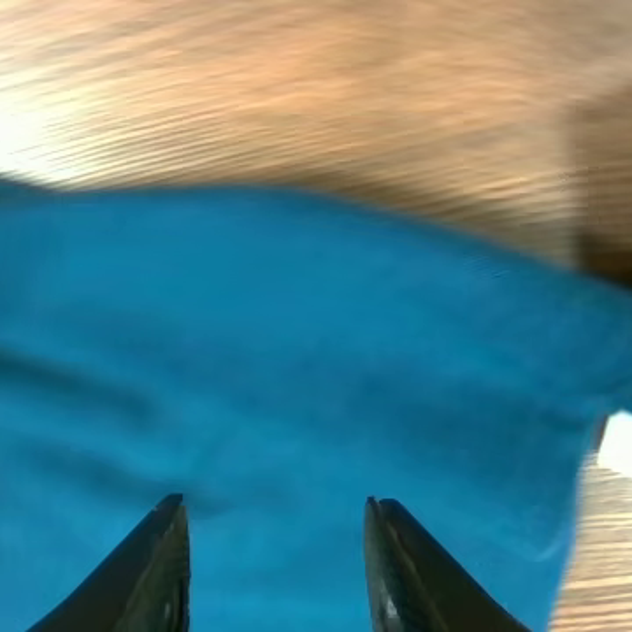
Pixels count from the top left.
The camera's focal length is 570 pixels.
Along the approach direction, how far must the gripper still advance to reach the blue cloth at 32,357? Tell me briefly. The blue cloth at 32,357 is 0.11 m ahead.
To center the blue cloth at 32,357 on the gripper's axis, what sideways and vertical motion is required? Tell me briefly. It's 0.10 m to the left and 0.03 m down.
